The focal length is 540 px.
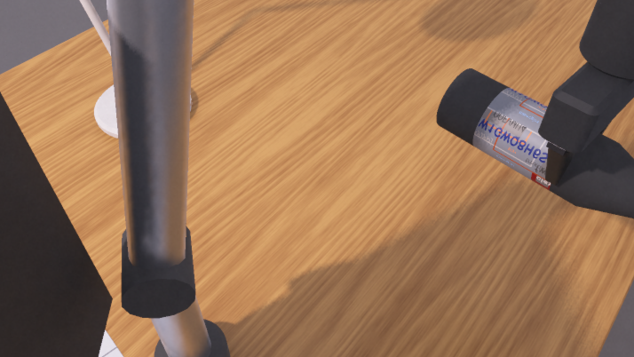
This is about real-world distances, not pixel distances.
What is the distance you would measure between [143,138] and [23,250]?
9.5cm

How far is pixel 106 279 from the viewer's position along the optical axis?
2.060 feet

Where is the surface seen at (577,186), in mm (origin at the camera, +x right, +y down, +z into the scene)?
(203, 6, 423)

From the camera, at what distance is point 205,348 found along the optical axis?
1.689 feet

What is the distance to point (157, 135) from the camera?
30.5cm

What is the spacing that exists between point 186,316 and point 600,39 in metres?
0.37

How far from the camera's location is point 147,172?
32.5 centimetres

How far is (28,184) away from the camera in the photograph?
321 millimetres

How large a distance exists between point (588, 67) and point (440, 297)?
0.32 metres

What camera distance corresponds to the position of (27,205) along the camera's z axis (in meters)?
0.32

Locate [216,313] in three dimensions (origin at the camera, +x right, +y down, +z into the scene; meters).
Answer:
(-0.111, 0.148, 0.598)

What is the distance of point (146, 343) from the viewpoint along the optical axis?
0.57 metres

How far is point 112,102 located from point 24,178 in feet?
1.73

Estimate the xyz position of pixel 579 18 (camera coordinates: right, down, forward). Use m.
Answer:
(0.486, -0.297, 1.002)

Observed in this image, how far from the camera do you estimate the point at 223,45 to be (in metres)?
0.94

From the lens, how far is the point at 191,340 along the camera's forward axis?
48.4cm
